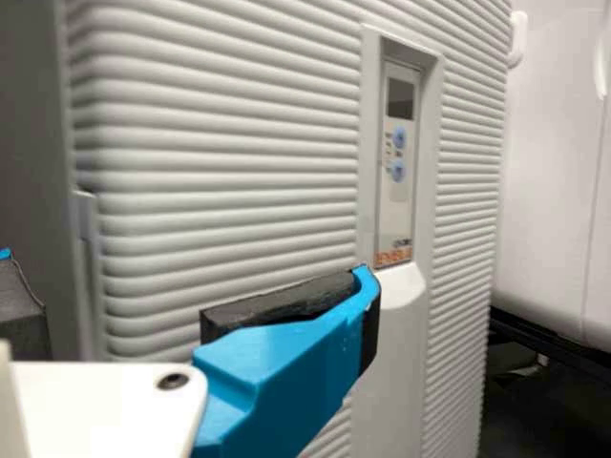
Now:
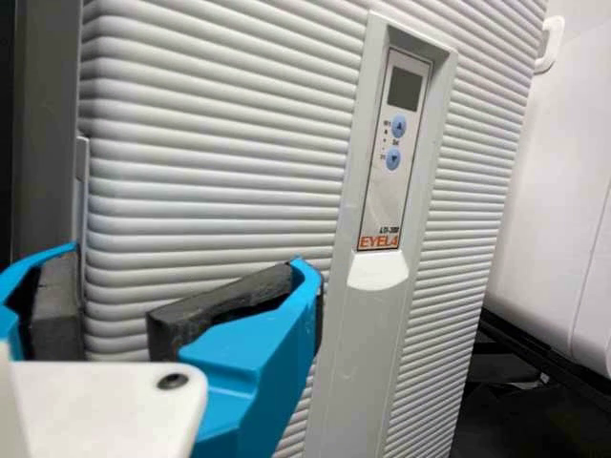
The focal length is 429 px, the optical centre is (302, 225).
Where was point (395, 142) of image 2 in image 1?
[398, 153]
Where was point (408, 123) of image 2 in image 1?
[407, 133]
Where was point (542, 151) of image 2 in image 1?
[525, 143]
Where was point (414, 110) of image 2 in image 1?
[411, 119]
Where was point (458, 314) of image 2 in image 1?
[471, 315]
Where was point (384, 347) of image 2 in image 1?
[410, 363]
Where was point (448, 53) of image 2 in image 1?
[436, 59]
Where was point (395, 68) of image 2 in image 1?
[390, 79]
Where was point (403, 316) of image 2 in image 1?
[424, 327]
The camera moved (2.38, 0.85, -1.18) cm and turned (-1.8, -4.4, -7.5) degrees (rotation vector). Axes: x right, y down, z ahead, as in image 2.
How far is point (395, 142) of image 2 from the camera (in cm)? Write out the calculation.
Same point in image 1: (398, 153)
Lens distortion: small
With the camera's turn undone = (398, 153) rotated by (1.8, 4.4, 7.5) degrees = (444, 153)
Shift in x = 444 - 395 = 49 px
Pixels from centre = 444 - 302 = 142 px
Depth = (focal length · move right - pixels from centre · move ahead) / shift = (429 · 2.38 - 142 · (-1.18)) / 49 = (1021.02 - (-167.56)) / 49 = 1188.58 / 49 = 24.3 cm
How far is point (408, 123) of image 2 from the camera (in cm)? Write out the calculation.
Same point in image 1: (407, 133)
Lens distortion: small
With the camera's turn undone = (407, 133) rotated by (1.8, 4.4, 7.5) degrees = (456, 134)
Shift in x = 456 - 408 = 48 px
Pixels from centre = 456 - 302 = 154 px
Depth = (focal length · move right - pixels from centre · move ahead) / shift = (429 · 2.38 - 154 · (-1.18)) / 48 = (1021.02 - (-181.72)) / 48 = 1202.74 / 48 = 25.1 cm
